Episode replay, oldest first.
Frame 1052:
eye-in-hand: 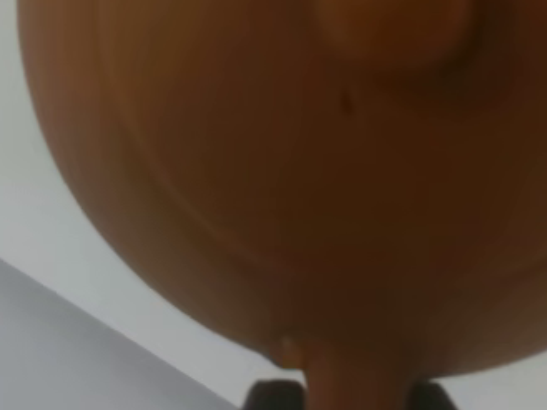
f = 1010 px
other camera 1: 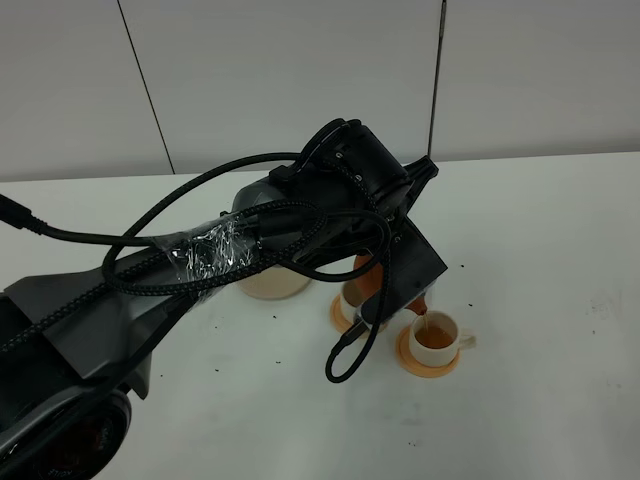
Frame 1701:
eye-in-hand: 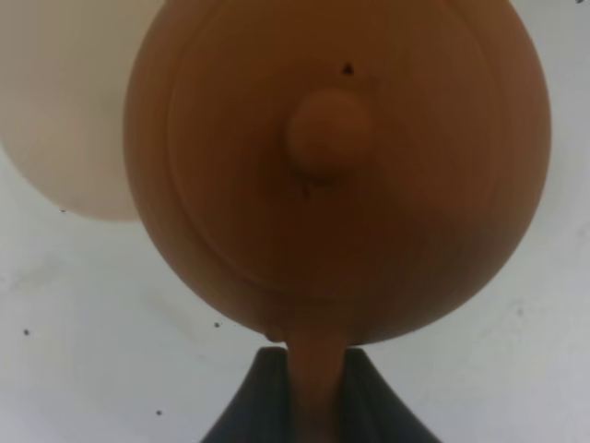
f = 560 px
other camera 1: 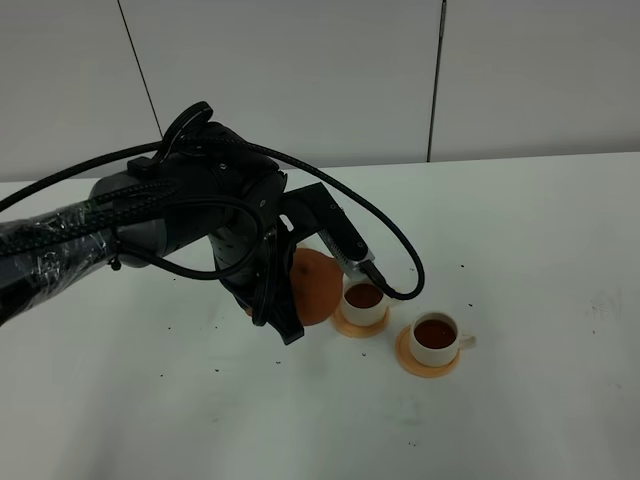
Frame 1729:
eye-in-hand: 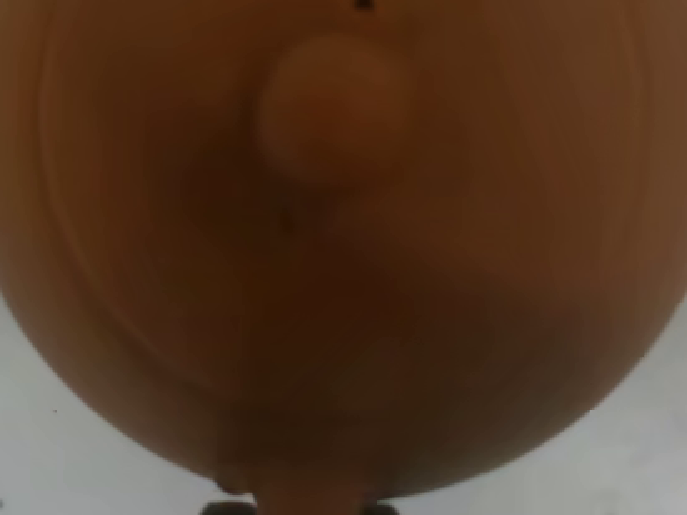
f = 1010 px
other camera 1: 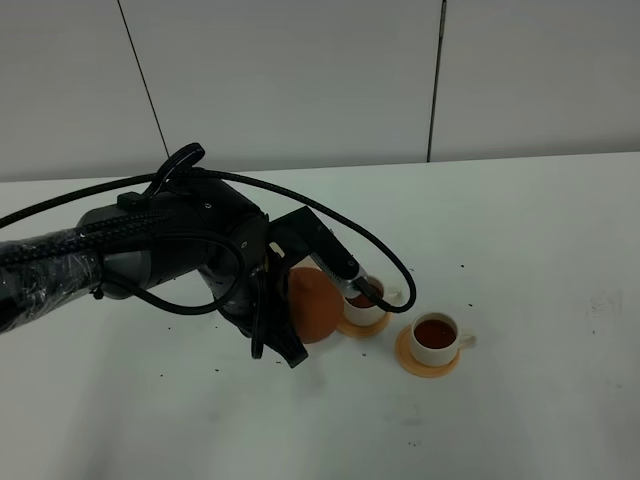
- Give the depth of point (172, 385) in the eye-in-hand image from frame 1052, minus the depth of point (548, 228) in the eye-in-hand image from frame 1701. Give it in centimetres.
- 14.1 cm.
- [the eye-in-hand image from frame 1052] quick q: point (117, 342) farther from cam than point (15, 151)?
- Yes.
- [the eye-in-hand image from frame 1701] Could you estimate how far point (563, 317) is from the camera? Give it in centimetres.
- Around 21.8 cm.
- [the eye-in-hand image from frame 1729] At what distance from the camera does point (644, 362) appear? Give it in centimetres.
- Around 19.5 cm.
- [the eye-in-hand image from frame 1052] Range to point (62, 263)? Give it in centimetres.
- Around 32.6 cm.
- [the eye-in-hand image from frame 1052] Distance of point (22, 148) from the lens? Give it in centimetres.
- Around 29.5 cm.
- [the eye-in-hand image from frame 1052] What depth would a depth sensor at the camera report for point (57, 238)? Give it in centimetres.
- Around 31.7 cm.
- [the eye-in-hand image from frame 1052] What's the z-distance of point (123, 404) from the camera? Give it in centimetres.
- Around 34.4 cm.
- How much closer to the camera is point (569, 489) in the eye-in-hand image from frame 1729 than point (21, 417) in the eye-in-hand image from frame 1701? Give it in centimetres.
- 10.8 cm.
